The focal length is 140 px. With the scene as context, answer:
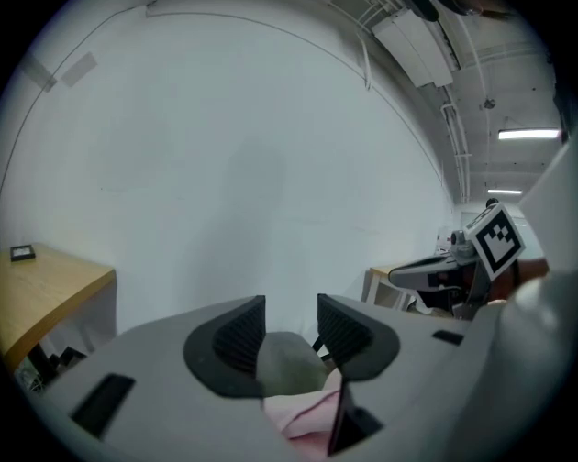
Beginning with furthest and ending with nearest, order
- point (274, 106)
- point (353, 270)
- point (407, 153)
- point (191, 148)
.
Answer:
point (407, 153)
point (353, 270)
point (274, 106)
point (191, 148)

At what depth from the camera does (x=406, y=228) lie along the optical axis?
3.347 feet

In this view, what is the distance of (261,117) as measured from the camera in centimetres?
44.9

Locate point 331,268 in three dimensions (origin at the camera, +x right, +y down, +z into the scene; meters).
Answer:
(0.218, 0.191, 0.679)

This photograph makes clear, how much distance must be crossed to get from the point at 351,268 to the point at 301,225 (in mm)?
422

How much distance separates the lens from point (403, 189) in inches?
37.10

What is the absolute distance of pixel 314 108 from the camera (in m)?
0.531

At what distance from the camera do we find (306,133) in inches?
21.11

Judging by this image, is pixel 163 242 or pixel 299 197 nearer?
pixel 163 242

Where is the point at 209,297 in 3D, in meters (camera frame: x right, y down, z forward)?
(-0.299, 0.252, 0.452)

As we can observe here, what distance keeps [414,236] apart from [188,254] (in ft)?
5.822

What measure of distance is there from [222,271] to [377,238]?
0.907 m

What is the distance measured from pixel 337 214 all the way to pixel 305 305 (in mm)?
476

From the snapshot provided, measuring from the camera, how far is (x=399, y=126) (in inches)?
34.54

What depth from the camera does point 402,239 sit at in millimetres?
994

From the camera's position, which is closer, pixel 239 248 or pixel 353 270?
pixel 239 248

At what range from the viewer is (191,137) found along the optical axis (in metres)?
0.360

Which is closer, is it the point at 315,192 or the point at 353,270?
the point at 315,192

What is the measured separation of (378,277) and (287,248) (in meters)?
0.637

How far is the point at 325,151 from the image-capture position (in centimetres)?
58.8

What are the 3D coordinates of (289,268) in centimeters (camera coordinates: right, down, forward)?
(0.2, 15.9, 57.7)

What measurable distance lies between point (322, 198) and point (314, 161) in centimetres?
17.0

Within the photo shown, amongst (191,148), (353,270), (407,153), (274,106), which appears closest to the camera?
(191,148)
